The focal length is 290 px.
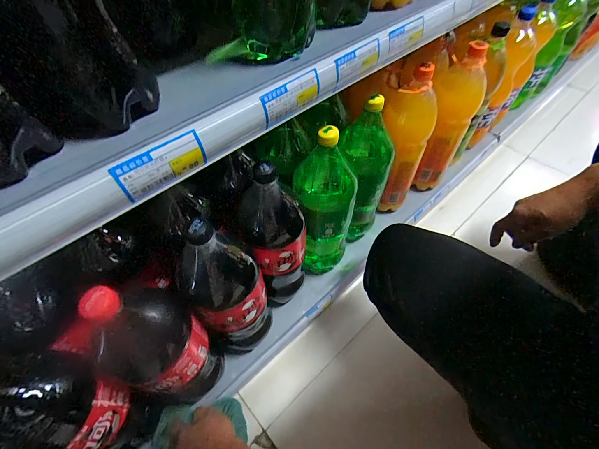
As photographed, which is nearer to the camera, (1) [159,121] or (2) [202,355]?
(1) [159,121]

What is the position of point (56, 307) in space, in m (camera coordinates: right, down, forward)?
(-0.289, 0.099, 0.349)

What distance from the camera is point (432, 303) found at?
494 millimetres

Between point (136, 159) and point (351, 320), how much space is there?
0.632m

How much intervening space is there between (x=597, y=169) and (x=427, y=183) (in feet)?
1.145

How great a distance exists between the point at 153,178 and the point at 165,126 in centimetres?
4.5

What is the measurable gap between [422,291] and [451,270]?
60 millimetres

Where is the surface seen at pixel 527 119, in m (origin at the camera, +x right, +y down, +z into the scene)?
(0.927, -0.427, 1.191)

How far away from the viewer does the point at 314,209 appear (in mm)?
462

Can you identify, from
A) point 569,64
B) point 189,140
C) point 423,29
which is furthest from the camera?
point 569,64

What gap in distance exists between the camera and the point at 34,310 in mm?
338

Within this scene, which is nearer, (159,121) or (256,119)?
(159,121)

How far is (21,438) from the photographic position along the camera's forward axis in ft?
0.875

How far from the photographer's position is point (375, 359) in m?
0.694

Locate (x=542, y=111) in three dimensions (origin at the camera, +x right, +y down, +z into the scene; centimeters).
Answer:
(100.5, -46.7, 121.3)

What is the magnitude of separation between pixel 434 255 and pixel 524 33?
0.504 meters

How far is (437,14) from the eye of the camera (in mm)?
374

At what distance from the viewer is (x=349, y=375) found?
67.5 centimetres

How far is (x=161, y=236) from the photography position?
40.4cm

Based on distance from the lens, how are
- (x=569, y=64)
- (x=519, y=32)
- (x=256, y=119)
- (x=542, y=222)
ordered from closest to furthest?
1. (x=256, y=119)
2. (x=542, y=222)
3. (x=519, y=32)
4. (x=569, y=64)

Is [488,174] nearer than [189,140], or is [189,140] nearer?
[189,140]

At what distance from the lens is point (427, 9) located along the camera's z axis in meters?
0.359

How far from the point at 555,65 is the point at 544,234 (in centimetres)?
72.2
